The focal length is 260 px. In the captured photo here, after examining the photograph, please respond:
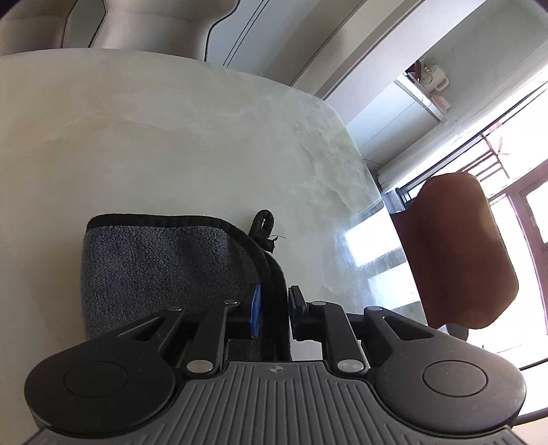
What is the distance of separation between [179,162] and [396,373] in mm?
222

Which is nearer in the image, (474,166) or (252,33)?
(252,33)

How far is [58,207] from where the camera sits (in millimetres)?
137

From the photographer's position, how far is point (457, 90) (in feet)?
4.632

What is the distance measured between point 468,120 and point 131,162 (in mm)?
2134

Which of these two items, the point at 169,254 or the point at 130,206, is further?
the point at 130,206

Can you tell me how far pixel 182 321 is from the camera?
8.3cm

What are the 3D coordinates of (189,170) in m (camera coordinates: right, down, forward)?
(-0.076, -0.055, 0.215)

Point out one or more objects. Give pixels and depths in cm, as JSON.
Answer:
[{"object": "pale marble table", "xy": [171, 137], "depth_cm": 22.1}, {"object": "brown chair", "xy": [456, 250], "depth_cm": 58.4}]

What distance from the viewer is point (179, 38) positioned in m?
0.611

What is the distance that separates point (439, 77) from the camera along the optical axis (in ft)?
4.745

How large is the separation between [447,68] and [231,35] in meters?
1.772

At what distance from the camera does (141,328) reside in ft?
0.239

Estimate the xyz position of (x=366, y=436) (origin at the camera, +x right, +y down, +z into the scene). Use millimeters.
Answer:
(20, 44, 40)

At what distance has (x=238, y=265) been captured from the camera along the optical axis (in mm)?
171

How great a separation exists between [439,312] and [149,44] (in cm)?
120.8

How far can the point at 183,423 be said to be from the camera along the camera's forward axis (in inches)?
1.66

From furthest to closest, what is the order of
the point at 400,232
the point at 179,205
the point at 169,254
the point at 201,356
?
the point at 400,232
the point at 179,205
the point at 169,254
the point at 201,356
